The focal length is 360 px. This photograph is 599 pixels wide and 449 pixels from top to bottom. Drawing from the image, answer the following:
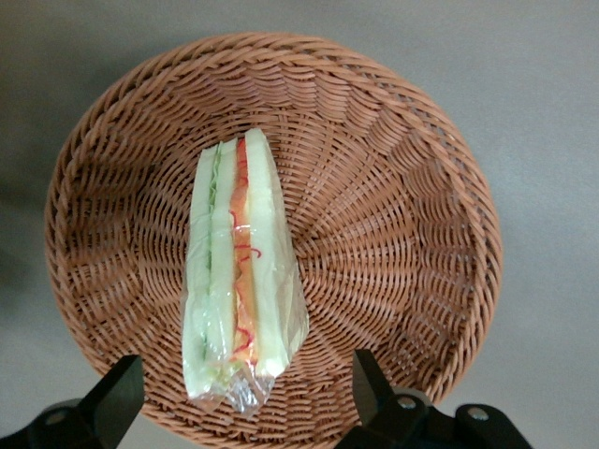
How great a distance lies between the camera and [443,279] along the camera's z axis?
244 mm

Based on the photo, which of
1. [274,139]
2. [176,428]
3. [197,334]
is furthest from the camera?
[176,428]

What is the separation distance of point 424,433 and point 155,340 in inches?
9.80

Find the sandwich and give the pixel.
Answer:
(240, 280)

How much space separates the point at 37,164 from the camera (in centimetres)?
27.8

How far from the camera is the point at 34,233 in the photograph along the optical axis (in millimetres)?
295

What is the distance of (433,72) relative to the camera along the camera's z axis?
24.0cm

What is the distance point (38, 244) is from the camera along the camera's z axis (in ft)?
0.98

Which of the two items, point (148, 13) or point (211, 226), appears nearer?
point (211, 226)

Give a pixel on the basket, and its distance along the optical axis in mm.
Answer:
(393, 206), 251 mm

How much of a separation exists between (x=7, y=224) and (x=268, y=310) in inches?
10.15

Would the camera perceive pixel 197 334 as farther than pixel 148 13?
No

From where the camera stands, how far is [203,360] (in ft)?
0.55

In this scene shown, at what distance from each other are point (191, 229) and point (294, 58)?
0.361 ft

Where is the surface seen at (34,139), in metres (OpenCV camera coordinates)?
(-0.202, -0.068, 0.272)

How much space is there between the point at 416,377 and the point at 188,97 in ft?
0.79

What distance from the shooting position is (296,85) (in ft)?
0.70

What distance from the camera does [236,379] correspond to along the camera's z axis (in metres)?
0.17

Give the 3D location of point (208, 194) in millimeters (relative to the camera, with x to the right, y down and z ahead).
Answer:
(-55, -21, 214)
